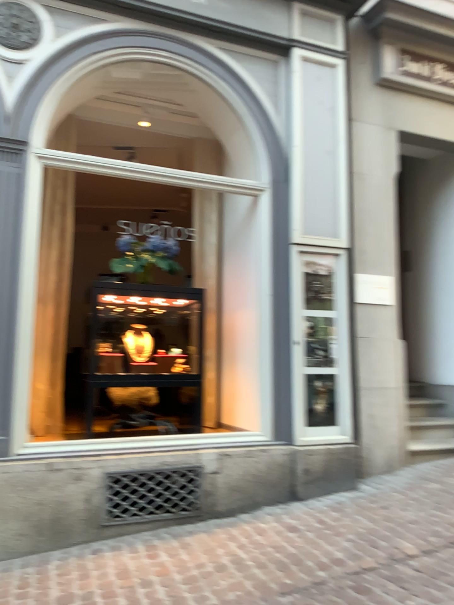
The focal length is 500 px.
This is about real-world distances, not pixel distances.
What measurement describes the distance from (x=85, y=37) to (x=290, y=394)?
3.13 metres

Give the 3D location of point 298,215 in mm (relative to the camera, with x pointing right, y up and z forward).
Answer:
(590, 665, 4113)

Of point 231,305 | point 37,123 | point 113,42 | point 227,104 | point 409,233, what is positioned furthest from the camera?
point 409,233

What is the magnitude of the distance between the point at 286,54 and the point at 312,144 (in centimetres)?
80

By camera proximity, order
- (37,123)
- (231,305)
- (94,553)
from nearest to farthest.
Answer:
(94,553), (37,123), (231,305)

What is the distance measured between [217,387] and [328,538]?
5.42 ft

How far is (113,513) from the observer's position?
10.8 feet

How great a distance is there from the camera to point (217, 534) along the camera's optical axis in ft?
10.6

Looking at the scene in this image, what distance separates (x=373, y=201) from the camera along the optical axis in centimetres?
439

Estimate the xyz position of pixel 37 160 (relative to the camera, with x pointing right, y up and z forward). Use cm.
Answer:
(-129, 92, 342)

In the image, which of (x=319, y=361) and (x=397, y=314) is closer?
(x=319, y=361)

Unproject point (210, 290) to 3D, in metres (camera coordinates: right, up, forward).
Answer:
(-0.14, 0.05, 4.48)

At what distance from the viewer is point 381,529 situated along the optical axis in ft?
10.4

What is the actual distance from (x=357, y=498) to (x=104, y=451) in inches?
74.4

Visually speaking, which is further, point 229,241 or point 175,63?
point 229,241

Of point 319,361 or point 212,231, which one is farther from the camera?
point 212,231

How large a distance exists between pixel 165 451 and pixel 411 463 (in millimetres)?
2243

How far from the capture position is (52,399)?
4086 mm

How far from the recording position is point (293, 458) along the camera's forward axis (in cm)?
380

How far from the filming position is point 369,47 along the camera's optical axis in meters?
4.36

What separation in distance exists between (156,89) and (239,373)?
246 cm

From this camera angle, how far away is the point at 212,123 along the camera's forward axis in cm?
438

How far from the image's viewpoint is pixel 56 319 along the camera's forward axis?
13.5ft
